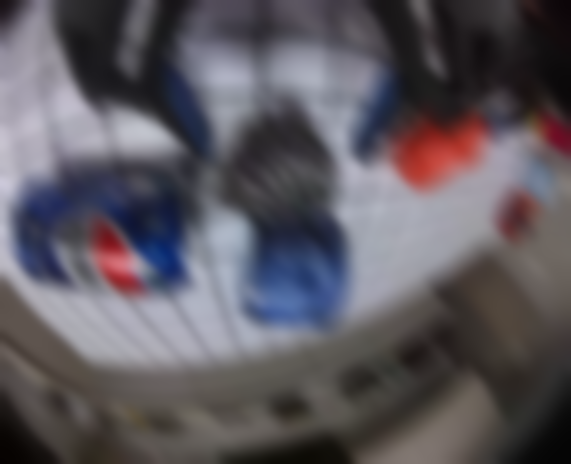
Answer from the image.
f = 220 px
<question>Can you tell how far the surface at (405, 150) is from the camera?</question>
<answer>0.149 m</answer>
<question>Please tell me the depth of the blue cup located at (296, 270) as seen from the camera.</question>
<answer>0.106 m</answer>
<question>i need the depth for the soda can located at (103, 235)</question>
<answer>0.066 m</answer>
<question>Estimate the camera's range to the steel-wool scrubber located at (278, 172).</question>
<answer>0.093 m</answer>
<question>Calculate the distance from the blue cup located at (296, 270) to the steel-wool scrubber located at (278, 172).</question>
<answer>0.048 m</answer>
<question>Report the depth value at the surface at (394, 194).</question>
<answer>0.193 m</answer>
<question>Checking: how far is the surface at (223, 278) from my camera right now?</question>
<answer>0.183 m</answer>
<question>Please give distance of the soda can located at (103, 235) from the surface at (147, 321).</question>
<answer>0.177 m</answer>
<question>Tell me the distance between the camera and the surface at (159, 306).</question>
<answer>0.179 m</answer>
